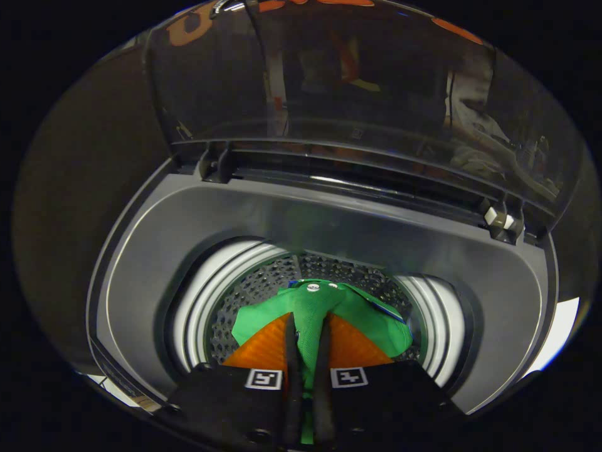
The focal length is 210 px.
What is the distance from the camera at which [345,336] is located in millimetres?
99

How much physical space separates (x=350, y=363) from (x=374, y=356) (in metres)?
0.013

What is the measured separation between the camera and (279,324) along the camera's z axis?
114 millimetres

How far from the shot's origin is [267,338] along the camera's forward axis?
99 millimetres

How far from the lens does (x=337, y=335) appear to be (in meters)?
0.101

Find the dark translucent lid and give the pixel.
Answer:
(327, 81)

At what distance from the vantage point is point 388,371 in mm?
56

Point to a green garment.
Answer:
[314, 314]

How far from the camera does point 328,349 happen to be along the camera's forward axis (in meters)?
0.086

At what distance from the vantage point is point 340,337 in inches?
3.88

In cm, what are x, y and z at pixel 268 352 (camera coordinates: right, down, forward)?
(-1.7, 7.3, 8.5)

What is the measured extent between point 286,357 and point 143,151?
1.003 ft

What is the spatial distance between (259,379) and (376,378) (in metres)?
0.046

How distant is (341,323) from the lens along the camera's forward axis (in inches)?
4.47

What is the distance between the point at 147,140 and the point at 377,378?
347 millimetres

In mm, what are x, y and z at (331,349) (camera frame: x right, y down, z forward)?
(15, 73, 87)

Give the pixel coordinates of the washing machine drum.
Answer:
[252,289]
